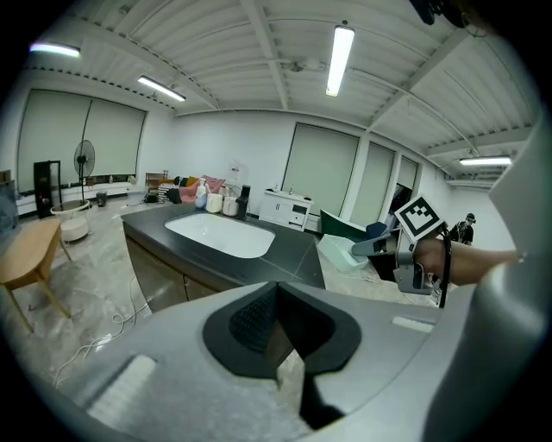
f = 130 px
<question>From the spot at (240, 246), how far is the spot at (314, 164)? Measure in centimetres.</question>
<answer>roughly 309.5 centimetres</answer>
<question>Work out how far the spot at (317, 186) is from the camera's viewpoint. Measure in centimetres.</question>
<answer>roughly 304.9 centimetres</answer>
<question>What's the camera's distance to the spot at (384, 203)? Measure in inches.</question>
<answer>roughly 105.8 inches</answer>
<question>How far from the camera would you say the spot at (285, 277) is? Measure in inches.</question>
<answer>roughly 12.6 inches</answer>
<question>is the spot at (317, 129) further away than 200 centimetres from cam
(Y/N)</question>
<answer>Y</answer>
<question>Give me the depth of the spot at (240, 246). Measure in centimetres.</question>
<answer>roughly 41.9 centimetres</answer>
